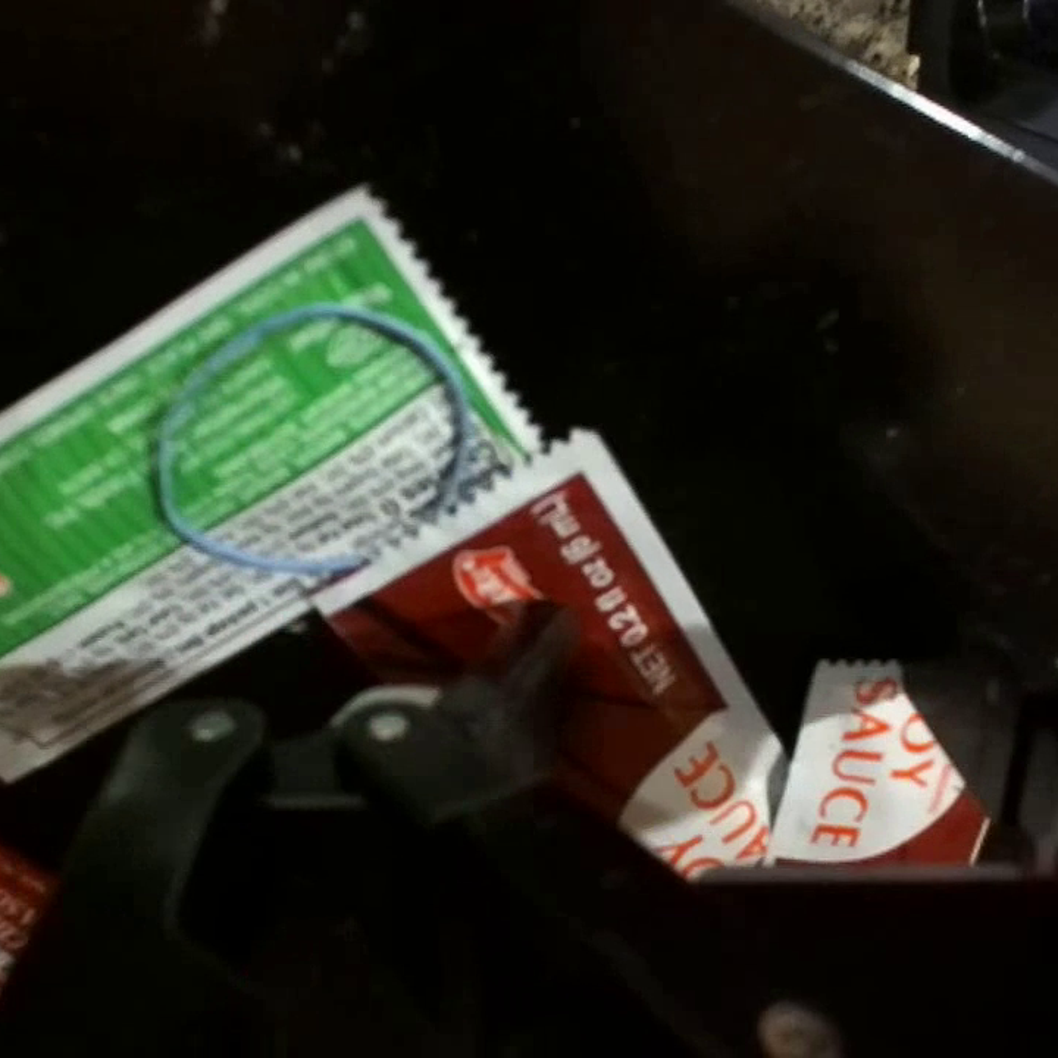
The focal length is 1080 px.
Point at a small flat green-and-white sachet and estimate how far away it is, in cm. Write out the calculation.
Position in the image: (94, 515)
Edges: (42, 388), (219, 664)
Apparent size = √((219 − 42)² + (664 − 388)²) = 328 px
Real size ≈ 4.4 cm
Depth = focal length × real size / apparent size = 1080 × 4.4 / 328 = 14.5 cm
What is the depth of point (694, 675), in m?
0.16
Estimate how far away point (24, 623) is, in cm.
14.2
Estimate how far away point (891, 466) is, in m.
0.15
